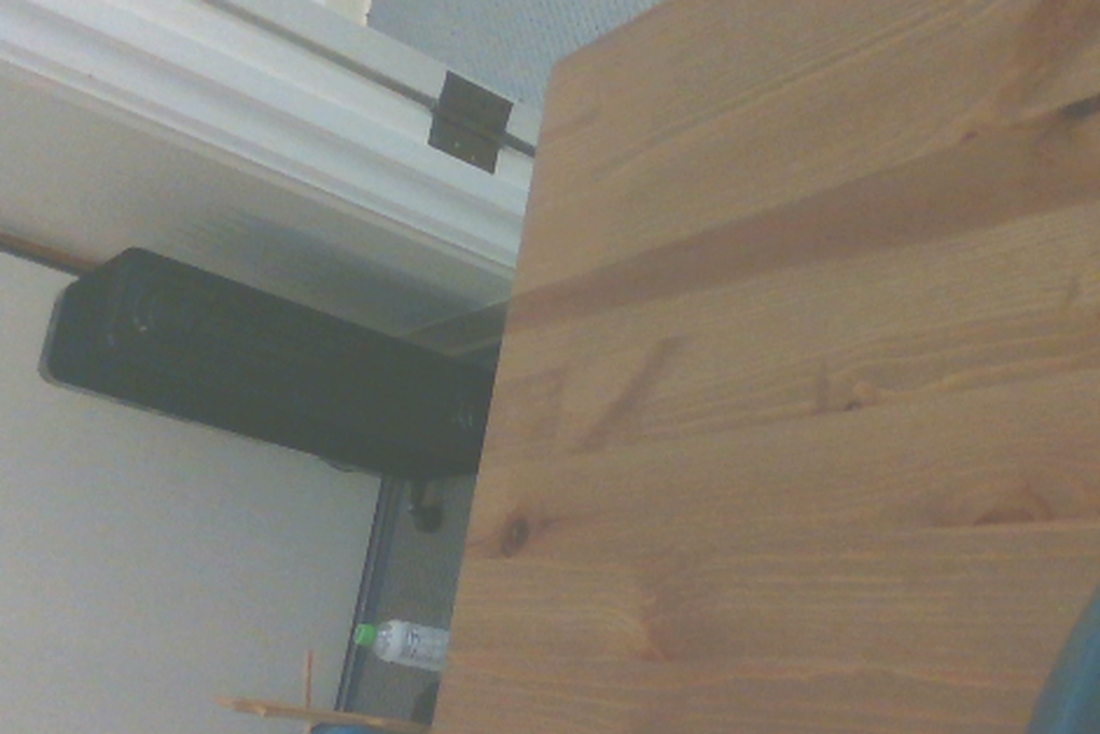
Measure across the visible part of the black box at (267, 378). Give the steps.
Actual size ≈ 20.2 cm
Edges: (251, 435), (289, 303)
Size in pixels = sqrt((289 - 251)^2 + (435 - 303)^2) = 137 px
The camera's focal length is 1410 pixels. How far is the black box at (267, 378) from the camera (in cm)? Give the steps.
Depth = focal length * actual size / size in pixels = 1410 * 20.2 / 137 = 207.9 cm
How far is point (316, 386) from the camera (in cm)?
204.4
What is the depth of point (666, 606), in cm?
56.6
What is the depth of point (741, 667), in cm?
52.2
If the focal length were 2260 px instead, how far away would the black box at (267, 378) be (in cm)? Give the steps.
Depth = focal length * actual size / size in pixels = 2260 * 20.2 / 137 = 333.2 cm
